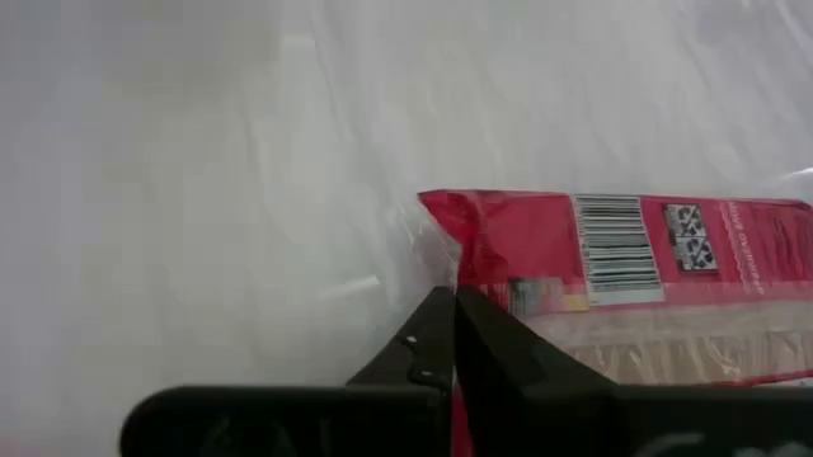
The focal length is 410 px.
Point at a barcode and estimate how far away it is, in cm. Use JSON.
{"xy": [623, 279], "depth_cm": 12.6}
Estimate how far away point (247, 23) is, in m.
0.148
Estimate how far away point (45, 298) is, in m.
0.106
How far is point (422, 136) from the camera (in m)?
0.147
